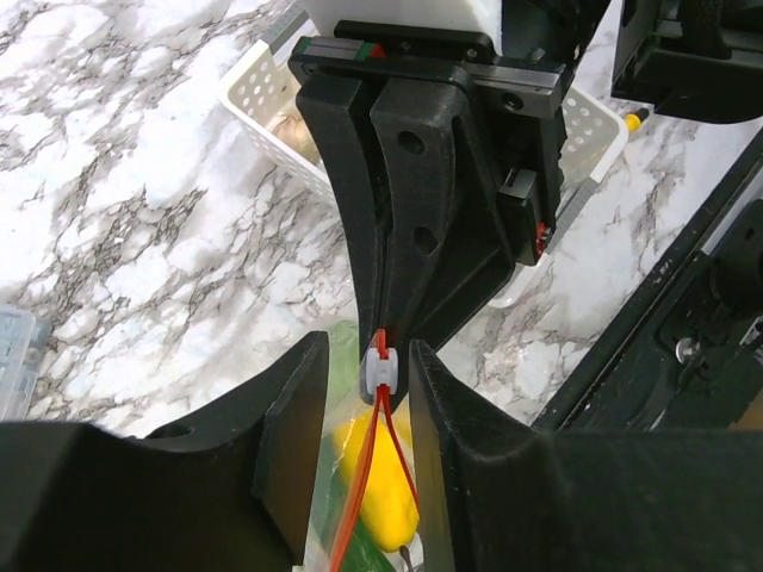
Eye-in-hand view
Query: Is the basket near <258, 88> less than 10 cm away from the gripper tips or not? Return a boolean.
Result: False
